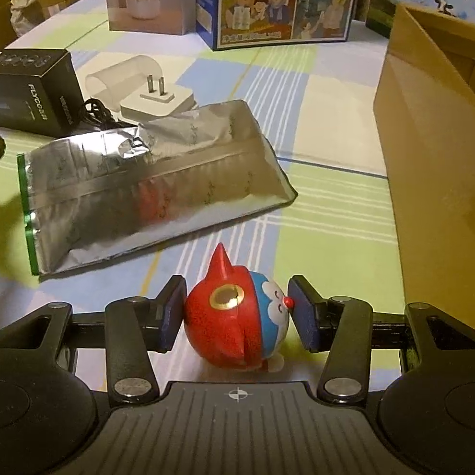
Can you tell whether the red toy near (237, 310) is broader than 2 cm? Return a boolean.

true

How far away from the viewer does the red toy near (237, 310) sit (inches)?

about 4.5 in

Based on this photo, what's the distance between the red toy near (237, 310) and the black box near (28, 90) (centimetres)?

about 28.4 cm

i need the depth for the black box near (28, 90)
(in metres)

about 0.277 m

